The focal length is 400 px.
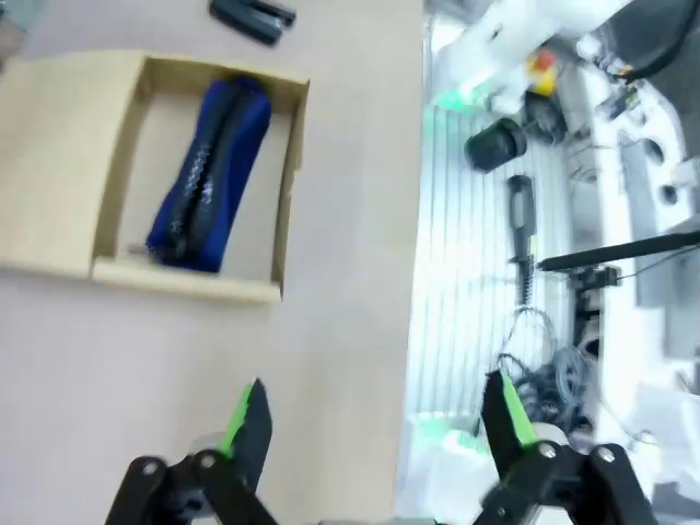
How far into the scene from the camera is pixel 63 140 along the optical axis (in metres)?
0.300

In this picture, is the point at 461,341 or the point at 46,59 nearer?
the point at 46,59

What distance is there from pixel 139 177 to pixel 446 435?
2.016 feet

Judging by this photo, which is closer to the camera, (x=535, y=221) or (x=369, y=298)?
(x=369, y=298)

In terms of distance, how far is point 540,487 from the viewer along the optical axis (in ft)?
0.274

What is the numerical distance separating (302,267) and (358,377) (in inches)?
5.86

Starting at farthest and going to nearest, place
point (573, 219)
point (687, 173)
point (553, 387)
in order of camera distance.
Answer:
point (687, 173)
point (573, 219)
point (553, 387)

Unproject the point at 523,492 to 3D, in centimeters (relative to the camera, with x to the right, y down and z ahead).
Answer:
(4.3, 5.6, 8.2)

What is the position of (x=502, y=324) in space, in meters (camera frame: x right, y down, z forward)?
(0.294, 0.108, 0.726)

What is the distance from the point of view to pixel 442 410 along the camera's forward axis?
0.652 meters

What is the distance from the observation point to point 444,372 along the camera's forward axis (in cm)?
66.7

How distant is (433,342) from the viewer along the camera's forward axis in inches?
26.41

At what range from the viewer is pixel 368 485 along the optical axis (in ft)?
1.492

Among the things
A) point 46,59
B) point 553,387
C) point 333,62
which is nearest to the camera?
point 46,59

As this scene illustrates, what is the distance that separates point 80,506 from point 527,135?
1.037 metres

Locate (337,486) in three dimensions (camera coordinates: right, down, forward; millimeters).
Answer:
(-16, 270, 441)

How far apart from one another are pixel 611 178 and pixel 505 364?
490 mm

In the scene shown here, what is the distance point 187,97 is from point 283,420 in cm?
39.9

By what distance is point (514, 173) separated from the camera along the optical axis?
779mm

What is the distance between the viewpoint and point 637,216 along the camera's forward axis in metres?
0.760

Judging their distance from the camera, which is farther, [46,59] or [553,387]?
[553,387]

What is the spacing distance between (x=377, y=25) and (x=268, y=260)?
0.401m

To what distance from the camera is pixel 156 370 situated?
1.264 ft
